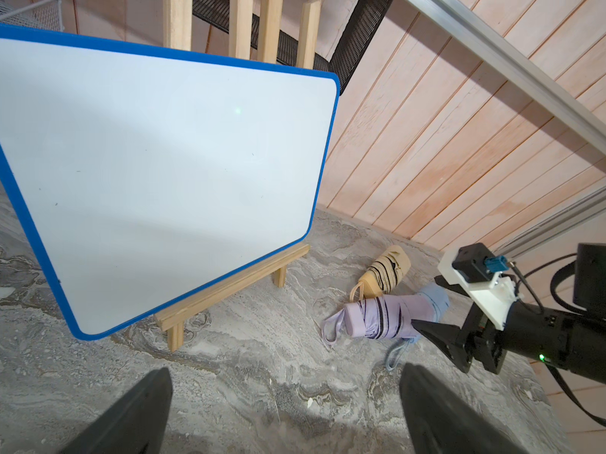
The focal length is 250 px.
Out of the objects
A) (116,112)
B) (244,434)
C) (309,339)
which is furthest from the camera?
(309,339)

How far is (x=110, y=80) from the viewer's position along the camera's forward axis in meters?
0.14

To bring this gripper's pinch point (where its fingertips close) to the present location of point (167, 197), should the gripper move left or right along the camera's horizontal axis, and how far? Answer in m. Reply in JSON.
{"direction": "left", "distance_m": 0.103}

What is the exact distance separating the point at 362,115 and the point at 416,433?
0.48 meters

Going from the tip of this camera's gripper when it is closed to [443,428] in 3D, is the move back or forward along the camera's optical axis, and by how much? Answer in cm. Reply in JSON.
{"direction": "back", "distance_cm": 2.3}

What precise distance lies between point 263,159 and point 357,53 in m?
0.16

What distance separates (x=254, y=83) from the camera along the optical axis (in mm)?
211

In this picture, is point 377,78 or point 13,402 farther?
point 377,78

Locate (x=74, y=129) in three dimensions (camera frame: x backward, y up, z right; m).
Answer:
(-0.139, 0.053, -0.133)

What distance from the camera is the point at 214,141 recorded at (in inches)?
8.20

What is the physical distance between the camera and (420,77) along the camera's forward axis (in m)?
0.45

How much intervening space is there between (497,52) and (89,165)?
0.52 m

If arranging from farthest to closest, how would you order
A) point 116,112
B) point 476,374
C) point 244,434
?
1. point 476,374
2. point 244,434
3. point 116,112

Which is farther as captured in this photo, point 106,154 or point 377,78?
point 377,78

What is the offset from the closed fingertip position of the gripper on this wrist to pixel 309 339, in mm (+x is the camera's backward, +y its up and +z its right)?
(-298, -110, 15)

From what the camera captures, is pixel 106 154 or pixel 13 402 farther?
pixel 13 402

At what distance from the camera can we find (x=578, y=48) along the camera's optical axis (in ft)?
1.42

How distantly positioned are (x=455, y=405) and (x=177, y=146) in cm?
20.7

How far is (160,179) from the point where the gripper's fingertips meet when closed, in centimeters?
16.4

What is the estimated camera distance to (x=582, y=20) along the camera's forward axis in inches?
16.10

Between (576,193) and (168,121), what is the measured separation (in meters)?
0.87

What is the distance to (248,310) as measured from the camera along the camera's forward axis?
37.0 cm

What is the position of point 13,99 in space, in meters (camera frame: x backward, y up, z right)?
(-0.118, 0.060, -0.145)

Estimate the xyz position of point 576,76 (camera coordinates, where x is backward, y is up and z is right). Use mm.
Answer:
(-462, 234, 452)

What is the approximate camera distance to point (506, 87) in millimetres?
472

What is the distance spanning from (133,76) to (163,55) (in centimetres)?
2.3

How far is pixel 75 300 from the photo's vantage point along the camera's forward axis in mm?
179
